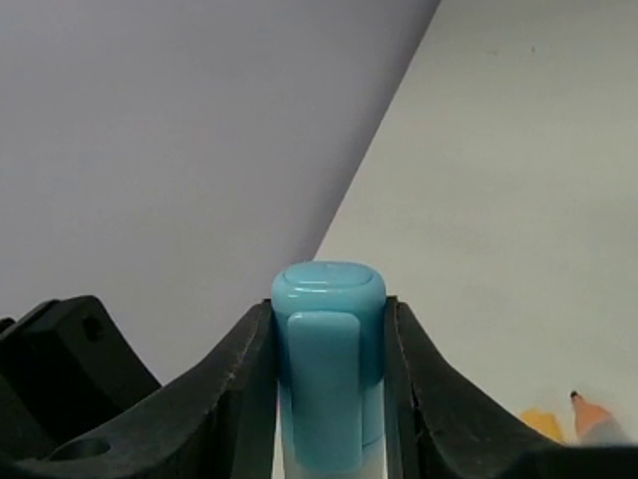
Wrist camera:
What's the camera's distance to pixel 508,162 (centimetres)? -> 55.0 cm
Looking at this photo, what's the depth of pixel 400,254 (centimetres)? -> 60.5 cm
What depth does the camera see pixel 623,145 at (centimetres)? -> 46.7 cm
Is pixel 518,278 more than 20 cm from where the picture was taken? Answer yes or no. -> Yes
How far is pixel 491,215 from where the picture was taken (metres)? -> 0.538 m
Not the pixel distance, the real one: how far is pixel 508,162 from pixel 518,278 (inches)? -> 4.4 in
